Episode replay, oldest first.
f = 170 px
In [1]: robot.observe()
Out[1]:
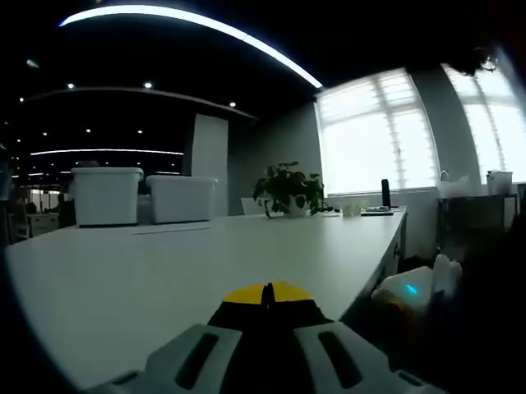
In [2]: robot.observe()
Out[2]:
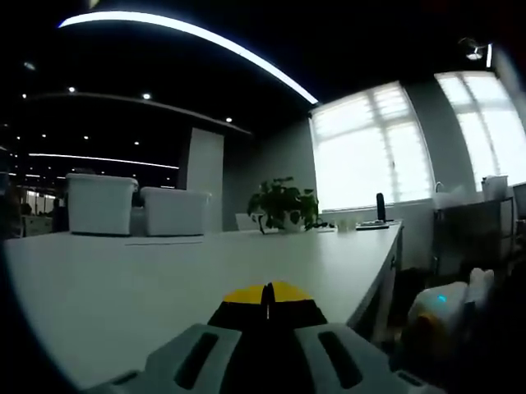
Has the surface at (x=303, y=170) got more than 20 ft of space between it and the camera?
No.
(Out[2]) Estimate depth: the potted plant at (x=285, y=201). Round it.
3 ft.
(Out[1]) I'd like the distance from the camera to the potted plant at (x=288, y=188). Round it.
3 ft.
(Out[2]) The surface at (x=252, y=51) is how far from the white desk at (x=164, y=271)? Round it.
7 ft.
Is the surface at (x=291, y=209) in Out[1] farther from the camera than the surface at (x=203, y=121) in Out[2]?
No.
